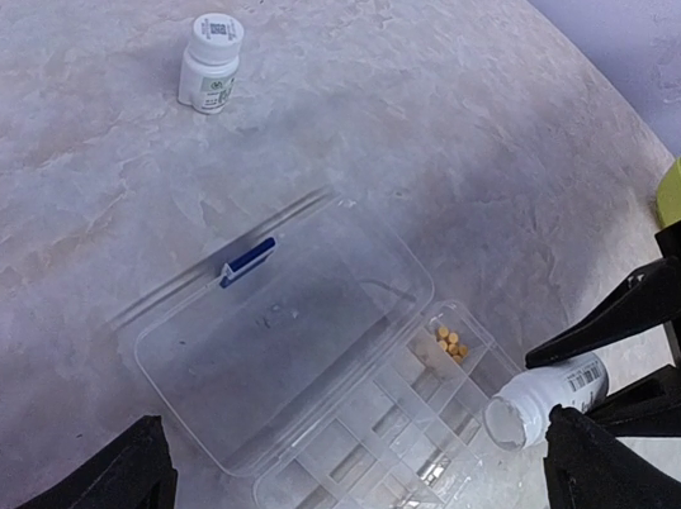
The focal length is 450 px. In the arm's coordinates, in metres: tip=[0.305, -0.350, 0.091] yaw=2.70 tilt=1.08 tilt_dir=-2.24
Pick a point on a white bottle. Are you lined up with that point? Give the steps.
White bottle: pixel (217, 33)
Spot straight below the gripper: (277, 457)
Error right in the picture ≈ -0.056 m
Error up in the picture ≈ 0.170 m
Picture right, in the arm's axes = (cos(yaw), sin(yaw)) = (cos(2.70), sin(2.70)) = (-0.904, 0.427)
Picture up, in the arm's axes = (-sin(yaw), cos(yaw)) = (-0.427, -0.904)
Move = error right × picture right + error up × picture up = -0.056 × (-0.904, 0.427) + 0.170 × (-0.427, -0.904) = (-0.022, -0.178) m
Goal = tip + move = (0.305, -0.350) + (-0.022, -0.178) = (0.283, -0.528) m
Length of the move = √((-0.022)² + (-0.178)²) = 0.179 m
Lined up (within 0.02 m)? 0.179 ≥ 0.02, so no
